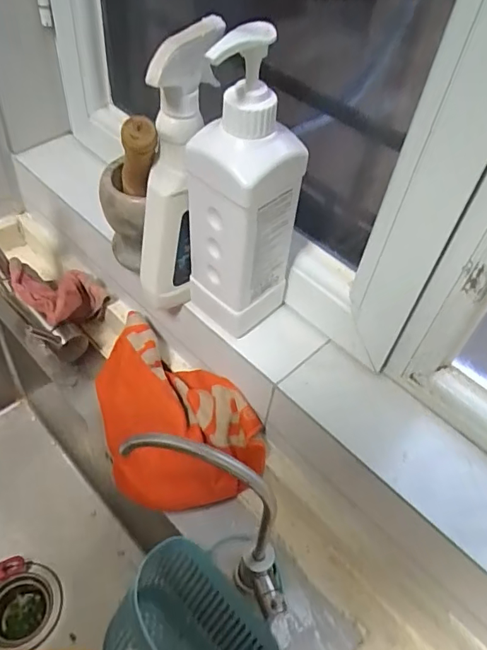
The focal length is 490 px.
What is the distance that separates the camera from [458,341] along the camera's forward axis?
441mm

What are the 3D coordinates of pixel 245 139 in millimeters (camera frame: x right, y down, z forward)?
(1, -142, 373)

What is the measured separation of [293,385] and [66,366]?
317mm

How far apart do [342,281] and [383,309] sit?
0.056 metres

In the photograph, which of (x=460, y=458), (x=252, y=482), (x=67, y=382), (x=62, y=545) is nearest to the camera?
(x=252, y=482)

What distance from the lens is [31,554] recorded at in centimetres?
71.8

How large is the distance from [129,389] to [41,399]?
332 mm

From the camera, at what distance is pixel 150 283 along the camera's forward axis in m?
0.525

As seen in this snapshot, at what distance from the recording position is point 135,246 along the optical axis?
21.48 inches

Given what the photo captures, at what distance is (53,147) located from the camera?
734 millimetres

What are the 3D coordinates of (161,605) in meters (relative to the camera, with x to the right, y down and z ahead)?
(-0.091, 0.309, 0.538)

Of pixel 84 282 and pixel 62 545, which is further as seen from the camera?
pixel 62 545

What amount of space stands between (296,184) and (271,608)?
377 mm

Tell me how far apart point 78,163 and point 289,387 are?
1.524 feet

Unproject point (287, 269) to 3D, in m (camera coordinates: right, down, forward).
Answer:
(0.048, -0.059, 0.525)

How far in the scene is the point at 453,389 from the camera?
1.542 ft

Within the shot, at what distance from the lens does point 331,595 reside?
501mm

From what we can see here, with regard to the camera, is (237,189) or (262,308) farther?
(262,308)

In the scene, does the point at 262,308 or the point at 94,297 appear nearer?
the point at 262,308

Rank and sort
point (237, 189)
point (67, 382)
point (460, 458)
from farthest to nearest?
1. point (67, 382)
2. point (460, 458)
3. point (237, 189)

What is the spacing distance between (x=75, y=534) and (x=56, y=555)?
36 mm

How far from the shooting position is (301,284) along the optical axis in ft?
1.734

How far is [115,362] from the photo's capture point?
0.600 metres
